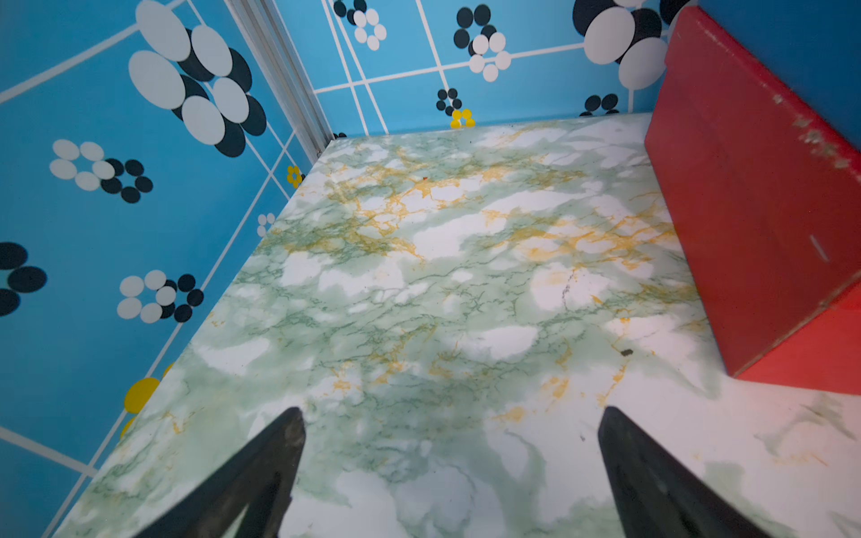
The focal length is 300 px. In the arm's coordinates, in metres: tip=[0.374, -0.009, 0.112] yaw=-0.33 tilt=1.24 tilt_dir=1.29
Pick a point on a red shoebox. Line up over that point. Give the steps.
Red shoebox: at (758, 172)
Spot straight below the gripper: (473, 485)
Offset right in the picture: about 0.169 m
Offset up in the picture: about 0.110 m
Picture right, in the arm's axes = (cos(yaw), sin(yaw)) = (cos(-0.33), sin(-0.33)) = (0.946, -0.324)
Picture up, in the arm's axes = (-sin(yaw), cos(yaw)) = (0.324, 0.946)
Move = offset right * picture right + offset up * picture up = 0.169 * (0.946, -0.324) + 0.110 * (0.324, 0.946) = (0.196, 0.049) m
Target = tip + move = (0.374, -0.009) + (0.196, 0.049) = (0.570, 0.040) m
Distance to move = sqrt(0.196^2 + 0.049^2) = 0.202 m
Already lined up (within 0.02 m)? 0.202 >= 0.02, so no
